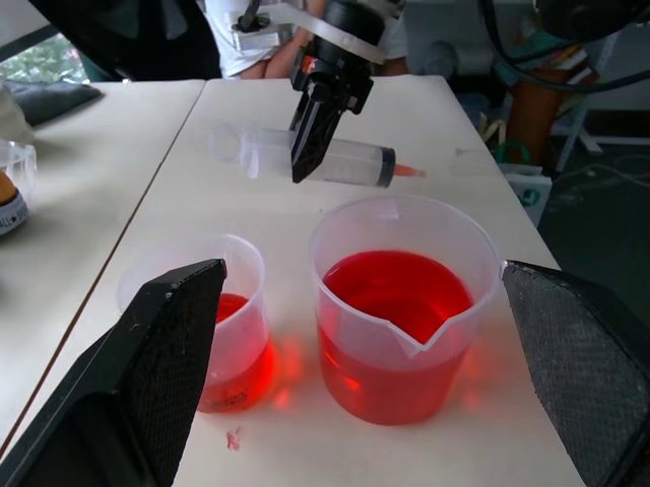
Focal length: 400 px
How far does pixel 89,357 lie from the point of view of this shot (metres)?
0.062 metres
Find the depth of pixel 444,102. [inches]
21.8 inches
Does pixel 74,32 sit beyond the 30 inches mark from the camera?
Yes
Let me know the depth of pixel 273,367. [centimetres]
26.0 centimetres
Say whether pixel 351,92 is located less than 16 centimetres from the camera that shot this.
No
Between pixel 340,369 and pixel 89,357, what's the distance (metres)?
0.163 metres
